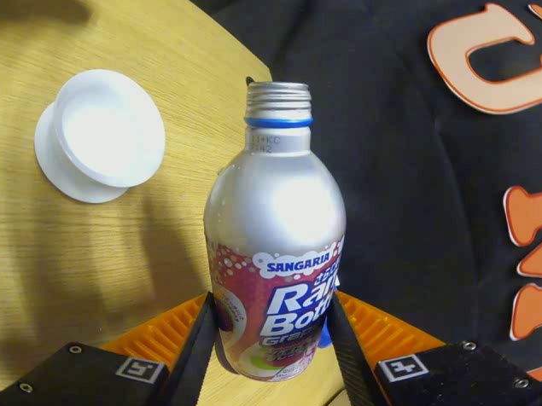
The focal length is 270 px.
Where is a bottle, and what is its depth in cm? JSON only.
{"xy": [273, 229], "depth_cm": 8.7}
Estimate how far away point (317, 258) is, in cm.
9.2
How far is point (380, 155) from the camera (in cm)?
45.7
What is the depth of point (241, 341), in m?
0.110
